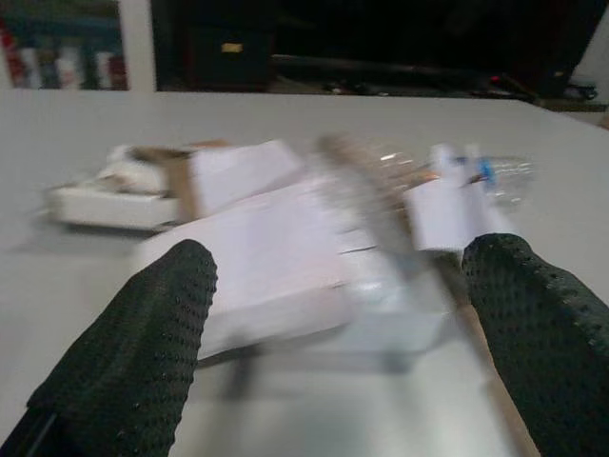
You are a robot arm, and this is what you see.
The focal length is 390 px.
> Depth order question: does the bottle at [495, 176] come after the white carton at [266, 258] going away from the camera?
Yes.
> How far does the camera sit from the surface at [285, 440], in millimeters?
158 mm.
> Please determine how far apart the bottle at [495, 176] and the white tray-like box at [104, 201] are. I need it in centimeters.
33.1 cm.
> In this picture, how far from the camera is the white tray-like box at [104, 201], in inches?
9.3 in.
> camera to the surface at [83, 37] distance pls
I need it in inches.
35.4 in.
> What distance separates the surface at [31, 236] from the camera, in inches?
9.8 in.
